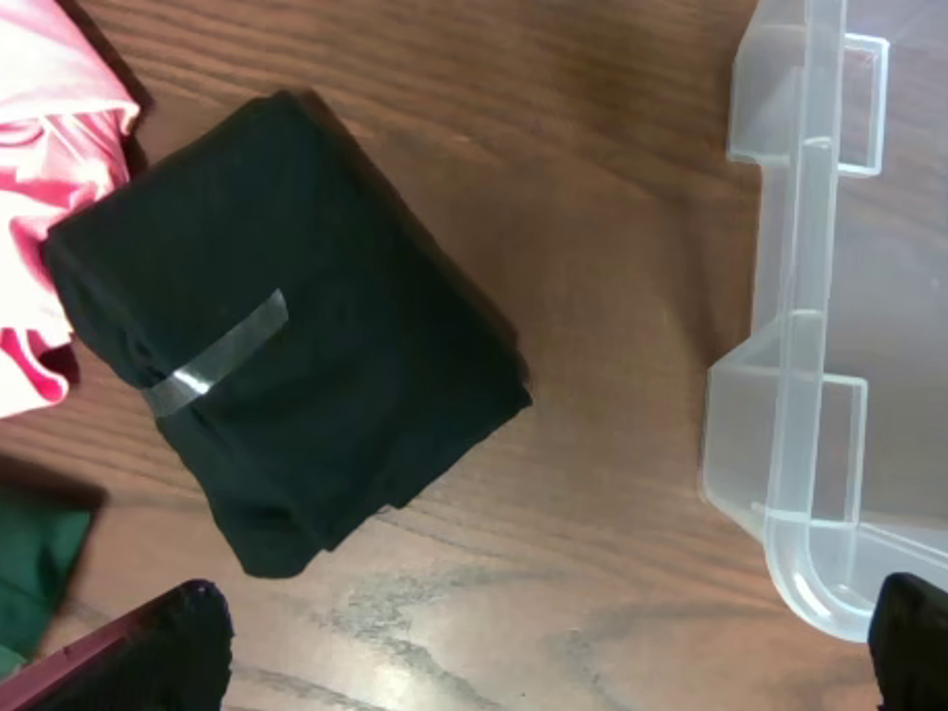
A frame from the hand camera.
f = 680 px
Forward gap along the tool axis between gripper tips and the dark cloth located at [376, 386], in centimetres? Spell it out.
Seventeen centimetres
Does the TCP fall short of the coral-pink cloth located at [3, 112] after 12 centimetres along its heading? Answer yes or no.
Yes
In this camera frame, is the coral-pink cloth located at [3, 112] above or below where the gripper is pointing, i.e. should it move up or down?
Up
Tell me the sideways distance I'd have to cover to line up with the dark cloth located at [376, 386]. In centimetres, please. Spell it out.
Left six centimetres
